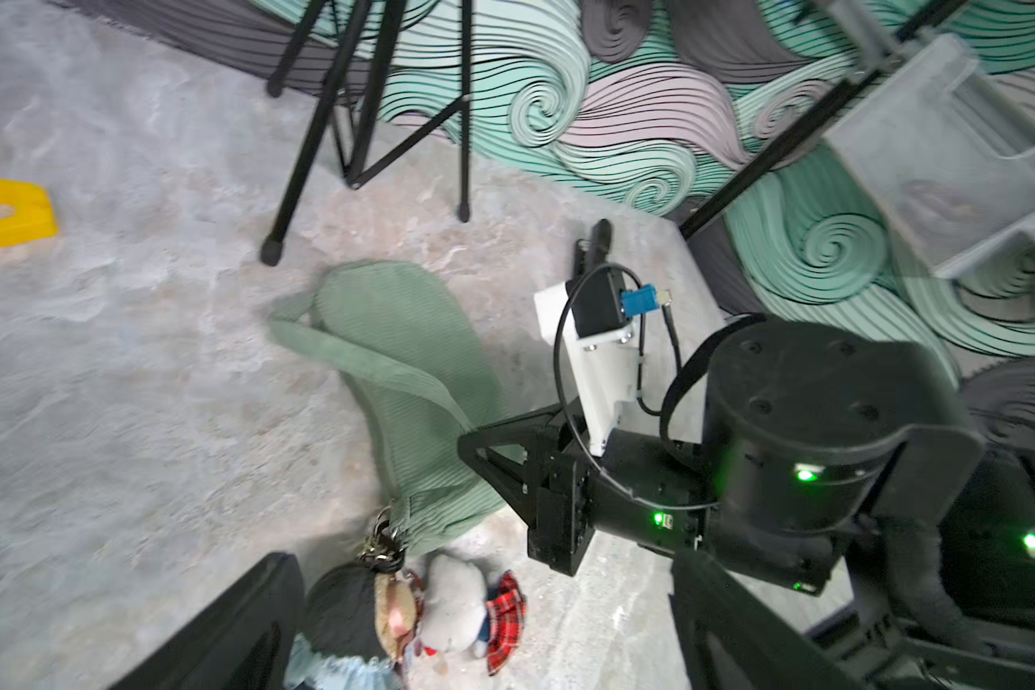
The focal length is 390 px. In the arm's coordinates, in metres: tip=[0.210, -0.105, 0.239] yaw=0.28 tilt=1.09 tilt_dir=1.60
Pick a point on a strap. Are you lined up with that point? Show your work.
Strap: pixel (355, 360)
Going straight down, the gripper lands at: (345, 596)
Gap right in the image ≈ -0.022 m (measured in the arm's xy plane; from this camera angle, the point appears right of the landing spot)
Gap up in the image ≈ 0.172 m
Image right, in the arm's axes = (cos(yaw), sin(yaw)) = (cos(0.28), sin(0.28)) = (0.961, 0.276)
Image up, in the arm's axes = (-sin(yaw), cos(yaw)) = (-0.276, 0.961)
Move = gap right × image right + gap up × image up = -0.022 × (0.961, 0.276) + 0.172 × (-0.276, 0.961) = (-0.069, 0.159) m
Target = tip + move = (0.210, -0.105) + (-0.069, 0.159) = (0.141, 0.054) m
Length of the move = √((-0.069)² + 0.159²) = 0.173 m
Lined up (within 0.02 m)? 0.173 ≥ 0.02, so no
